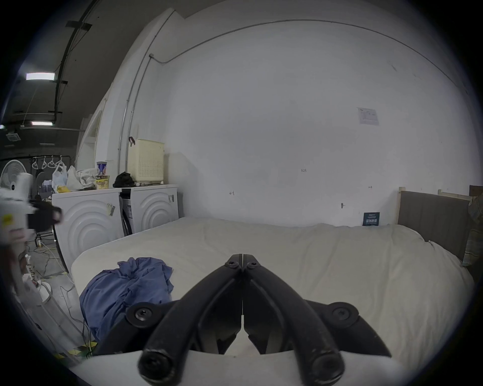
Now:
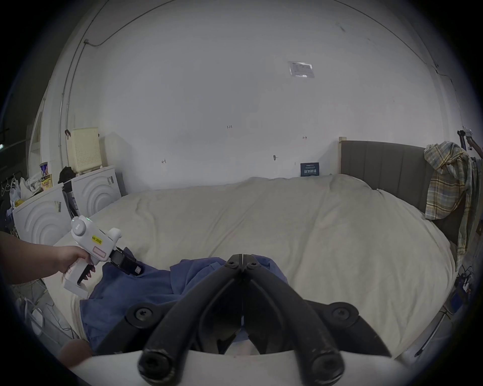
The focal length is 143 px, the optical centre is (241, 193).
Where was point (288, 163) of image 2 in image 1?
[353, 211]
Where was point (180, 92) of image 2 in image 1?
[256, 128]
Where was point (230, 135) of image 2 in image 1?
[303, 178]
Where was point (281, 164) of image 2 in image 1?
[346, 212]
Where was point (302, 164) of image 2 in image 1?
[365, 214]
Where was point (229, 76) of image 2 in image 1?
[304, 118]
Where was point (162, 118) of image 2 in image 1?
[235, 150]
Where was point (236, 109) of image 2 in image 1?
[311, 153]
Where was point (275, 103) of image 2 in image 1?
[346, 151]
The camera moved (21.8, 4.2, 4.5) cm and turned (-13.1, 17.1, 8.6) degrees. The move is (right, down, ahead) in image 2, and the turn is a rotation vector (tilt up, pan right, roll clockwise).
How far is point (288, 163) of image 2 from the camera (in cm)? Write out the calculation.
In image 1: (353, 211)
Lens distortion: too large to triangulate
Estimated depth ≈ 112.7 cm
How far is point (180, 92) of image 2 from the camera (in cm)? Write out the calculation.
In image 1: (256, 128)
Lens distortion: too large to triangulate
Estimated depth ≈ 96.9 cm
